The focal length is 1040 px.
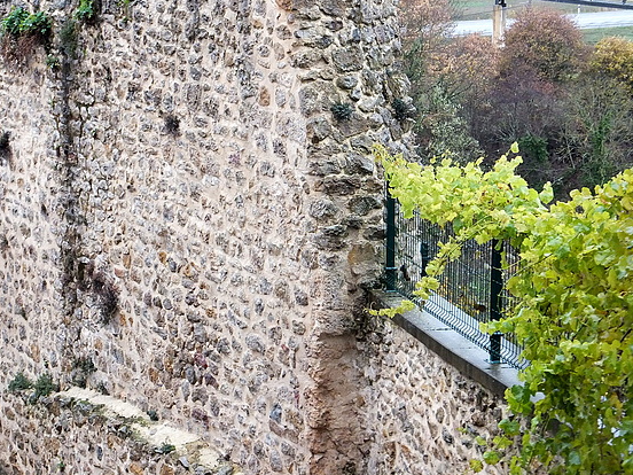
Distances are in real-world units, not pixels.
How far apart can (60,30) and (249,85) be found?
281 centimetres

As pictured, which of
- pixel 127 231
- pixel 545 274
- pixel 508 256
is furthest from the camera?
pixel 127 231

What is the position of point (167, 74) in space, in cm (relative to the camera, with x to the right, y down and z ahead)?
(-99, -109, 692)

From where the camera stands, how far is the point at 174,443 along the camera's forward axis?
700cm

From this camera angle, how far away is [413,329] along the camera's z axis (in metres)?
5.25

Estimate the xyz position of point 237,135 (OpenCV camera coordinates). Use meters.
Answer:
(-0.47, -0.61, 6.26)

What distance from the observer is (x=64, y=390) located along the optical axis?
8633 mm

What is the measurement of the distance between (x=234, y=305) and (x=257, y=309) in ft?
0.89

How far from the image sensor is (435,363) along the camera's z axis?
5.02 meters

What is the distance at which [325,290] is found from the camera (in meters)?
5.71

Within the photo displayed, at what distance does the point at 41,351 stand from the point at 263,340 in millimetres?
3600

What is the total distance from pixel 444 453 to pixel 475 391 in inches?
18.8

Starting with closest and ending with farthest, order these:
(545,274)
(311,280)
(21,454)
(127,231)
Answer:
(545,274) < (311,280) < (127,231) < (21,454)

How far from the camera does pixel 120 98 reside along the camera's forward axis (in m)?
7.58

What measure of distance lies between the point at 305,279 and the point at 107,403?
9.45 ft

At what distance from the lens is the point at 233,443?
662cm

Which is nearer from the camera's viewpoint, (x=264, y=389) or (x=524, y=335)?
(x=524, y=335)

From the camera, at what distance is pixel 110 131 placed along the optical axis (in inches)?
306

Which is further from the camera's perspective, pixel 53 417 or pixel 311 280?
pixel 53 417

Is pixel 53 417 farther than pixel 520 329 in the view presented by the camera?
Yes

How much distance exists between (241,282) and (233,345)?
0.43m

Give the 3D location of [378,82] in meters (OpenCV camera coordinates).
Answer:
(0.35, -0.87, 5.85)

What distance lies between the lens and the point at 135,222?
24.8ft
